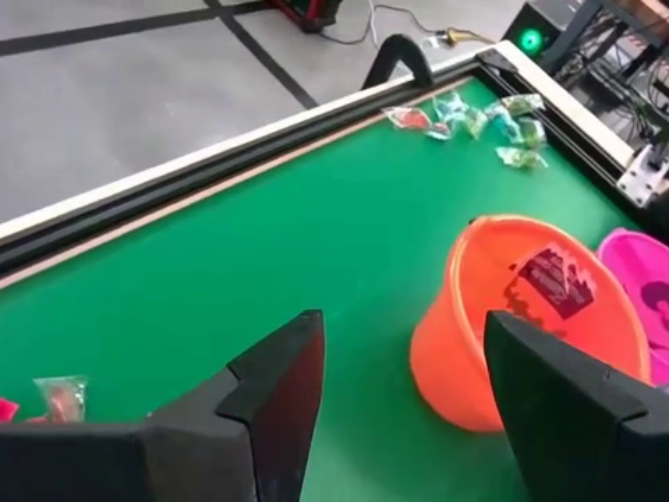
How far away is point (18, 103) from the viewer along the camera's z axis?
1.513 meters

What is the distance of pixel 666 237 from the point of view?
0.620 m

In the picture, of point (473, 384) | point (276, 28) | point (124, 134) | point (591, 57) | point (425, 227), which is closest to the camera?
point (473, 384)

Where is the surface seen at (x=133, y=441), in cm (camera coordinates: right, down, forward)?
(-1.5, 1.5, 3.6)

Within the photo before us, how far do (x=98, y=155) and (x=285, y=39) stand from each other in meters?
1.054

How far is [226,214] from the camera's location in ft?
1.442

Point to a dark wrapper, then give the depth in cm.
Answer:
(555, 279), 37.5 cm

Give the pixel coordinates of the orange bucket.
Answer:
(535,317)

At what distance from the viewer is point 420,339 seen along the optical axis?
0.370 m

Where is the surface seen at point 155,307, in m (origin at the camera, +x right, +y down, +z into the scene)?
(-0.143, 0.045, 0.373)

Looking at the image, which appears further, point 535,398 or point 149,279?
point 149,279

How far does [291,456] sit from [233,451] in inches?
1.13

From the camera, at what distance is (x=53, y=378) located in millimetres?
324

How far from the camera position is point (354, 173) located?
0.518 m

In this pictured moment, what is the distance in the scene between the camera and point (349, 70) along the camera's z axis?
2.140 m

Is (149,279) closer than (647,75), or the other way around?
(149,279)

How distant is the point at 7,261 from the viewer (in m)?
0.351

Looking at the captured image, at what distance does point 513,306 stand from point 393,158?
0.236 metres
